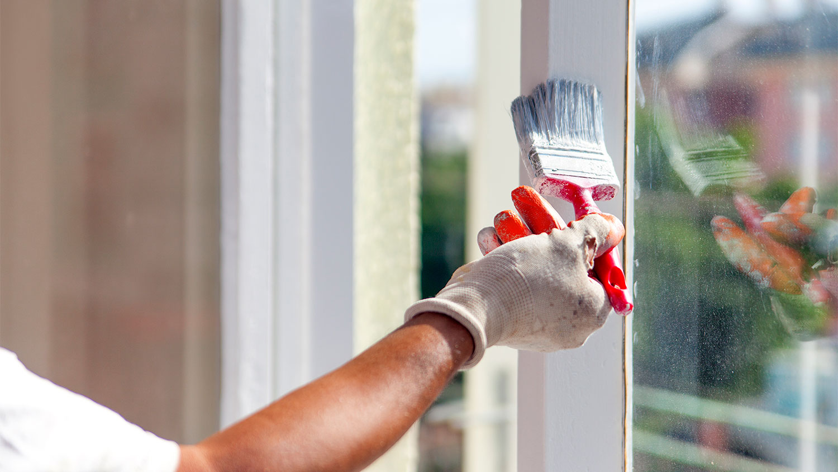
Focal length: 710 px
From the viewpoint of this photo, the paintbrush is 0.58 m away.
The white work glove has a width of 0.11 m.
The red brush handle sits 0.55 m from the camera.
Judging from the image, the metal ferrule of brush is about 0.08 m long.
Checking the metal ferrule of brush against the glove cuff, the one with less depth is the glove cuff.
